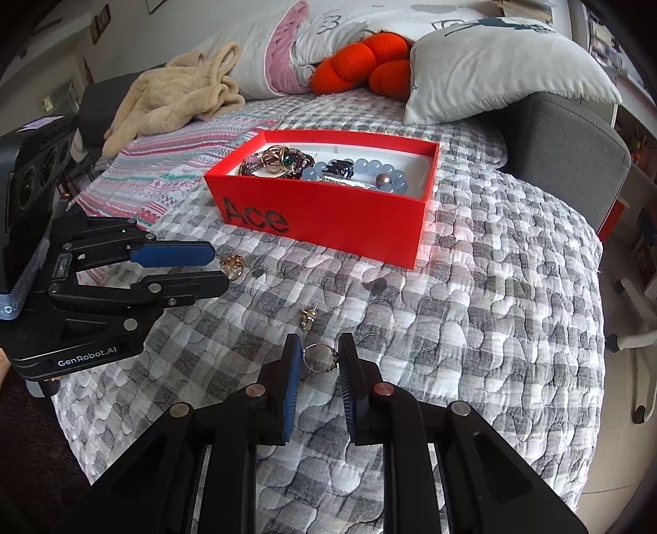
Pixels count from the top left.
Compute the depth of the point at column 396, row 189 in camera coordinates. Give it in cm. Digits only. 15.8
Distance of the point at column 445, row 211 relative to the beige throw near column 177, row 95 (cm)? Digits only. 111.5
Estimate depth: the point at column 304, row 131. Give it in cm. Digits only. 21.6
